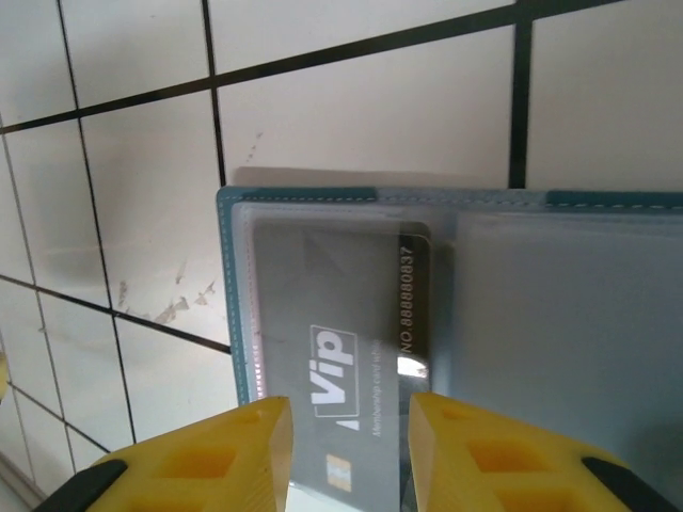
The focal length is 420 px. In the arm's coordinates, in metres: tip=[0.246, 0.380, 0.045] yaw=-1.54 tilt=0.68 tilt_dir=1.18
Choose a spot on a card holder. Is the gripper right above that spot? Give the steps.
Card holder: pixel (527, 304)
Where the gripper would land: (395, 380)
Gap right in the image: about 0.031 m
Gap up in the image: about 0.026 m
Image right, in the arm's axes = (cos(yaw), sin(yaw)) = (cos(-1.54), sin(-1.54)) = (0.031, -1.000)
Image up, in the arm's axes = (-sin(yaw), cos(yaw)) = (1.000, 0.031)
Move = gap right * image right + gap up * image up = 0.031 * (0.031, -1.000) + 0.026 * (1.000, 0.031) = (0.027, -0.030) m
Goal = tip + move = (0.246, 0.380) + (0.027, -0.030) = (0.273, 0.350) m
Length of the move = sqrt(0.027^2 + (-0.030)^2) = 0.040 m
Lined up (within 0.02 m)? 0.040 >= 0.02, so no
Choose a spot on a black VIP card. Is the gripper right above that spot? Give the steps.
Black VIP card: pixel (343, 288)
Where the gripper would land: (395, 380)
Gap right in the image: about -0.014 m
Gap up in the image: about 0.022 m
Image right, in the arm's axes = (cos(yaw), sin(yaw)) = (cos(-1.54), sin(-1.54)) = (0.031, -1.000)
Image up, in the arm's axes = (-sin(yaw), cos(yaw)) = (1.000, 0.031)
Move = gap right * image right + gap up * image up = -0.014 * (0.031, -1.000) + 0.022 * (1.000, 0.031) = (0.022, 0.015) m
Goal = tip + move = (0.246, 0.380) + (0.022, 0.015) = (0.268, 0.395) m
Length of the move = sqrt(0.022^2 + 0.015^2) = 0.027 m
Lined up (within 0.02 m)? 0.027 >= 0.02, so no
